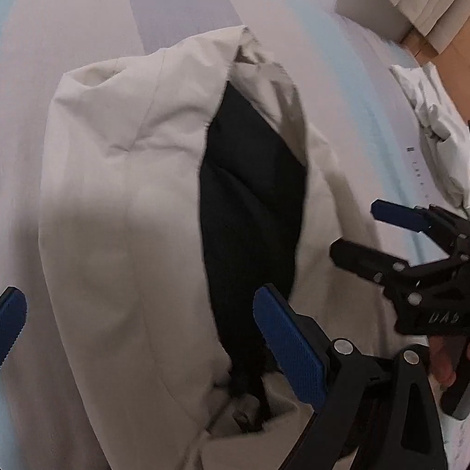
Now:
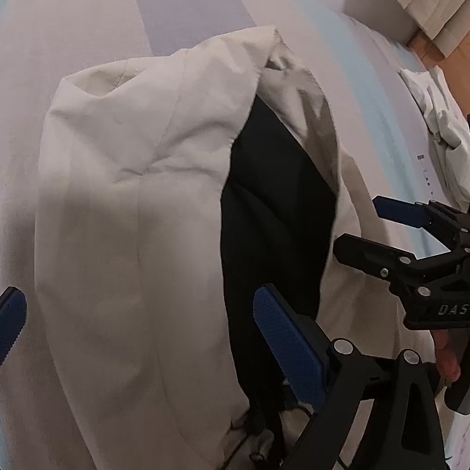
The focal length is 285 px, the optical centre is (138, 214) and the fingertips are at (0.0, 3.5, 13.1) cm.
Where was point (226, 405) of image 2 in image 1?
[207, 360]
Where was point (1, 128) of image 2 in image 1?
[10, 117]
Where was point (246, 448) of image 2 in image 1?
[230, 410]
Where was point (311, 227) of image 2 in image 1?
[289, 207]
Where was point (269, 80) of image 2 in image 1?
[243, 73]
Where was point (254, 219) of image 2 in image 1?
[233, 197]
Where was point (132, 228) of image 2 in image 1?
[120, 196]
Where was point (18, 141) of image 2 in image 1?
[25, 128]
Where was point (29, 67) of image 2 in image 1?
[34, 65]
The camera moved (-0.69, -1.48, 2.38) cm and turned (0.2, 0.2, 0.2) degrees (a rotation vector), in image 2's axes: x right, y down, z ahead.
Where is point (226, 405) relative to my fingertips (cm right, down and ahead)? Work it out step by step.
Same point in image 1: (207, 360)
Lens distortion: too large to triangulate
Estimated depth ≈ 11.4 cm
Right of the camera ≈ 4.4 cm
Down from the camera ≈ 9.6 cm
Offset = (right, down, depth) - fingertips = (4.4, 9.6, 11.4) - (0.0, 3.5, 13.1) = (4.4, 6.1, -1.7) cm
Between the fingers? no
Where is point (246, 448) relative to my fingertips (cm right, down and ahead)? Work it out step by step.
Same point in image 1: (230, 410)
Lens distortion: too large to triangulate
Estimated depth ≈ 11.2 cm
Right of the camera ≈ 6.2 cm
Down from the camera ≈ 13.3 cm
Offset = (right, down, depth) - fingertips = (6.2, 13.3, 11.2) - (0.0, 3.5, 13.1) = (6.2, 9.8, -1.9) cm
Between the fingers? no
